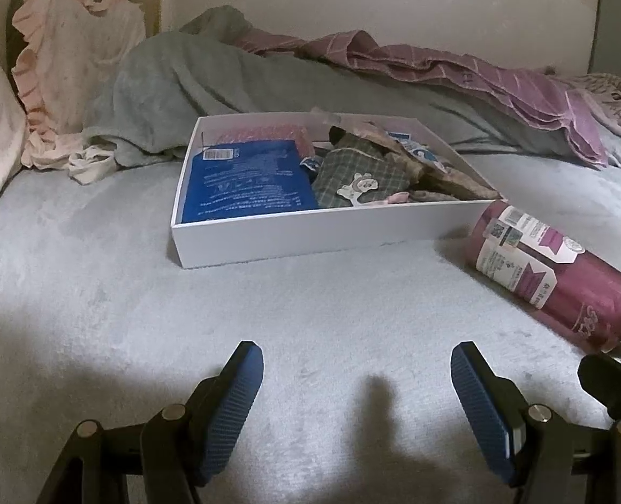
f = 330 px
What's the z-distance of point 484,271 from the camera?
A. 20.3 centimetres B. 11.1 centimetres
A

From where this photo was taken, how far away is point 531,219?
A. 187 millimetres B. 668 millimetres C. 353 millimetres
A

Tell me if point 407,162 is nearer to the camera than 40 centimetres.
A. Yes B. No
A

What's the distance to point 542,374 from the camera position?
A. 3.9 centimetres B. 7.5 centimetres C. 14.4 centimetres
C

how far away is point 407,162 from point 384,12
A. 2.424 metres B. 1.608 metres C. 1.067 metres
C

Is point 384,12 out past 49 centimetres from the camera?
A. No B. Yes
B

